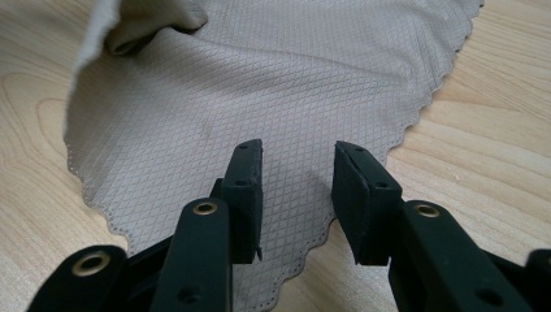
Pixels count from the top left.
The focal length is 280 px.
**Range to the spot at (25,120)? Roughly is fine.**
About 5 inches.

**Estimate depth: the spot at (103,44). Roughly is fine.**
About 6 inches.

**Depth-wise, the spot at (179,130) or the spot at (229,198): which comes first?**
The spot at (229,198).

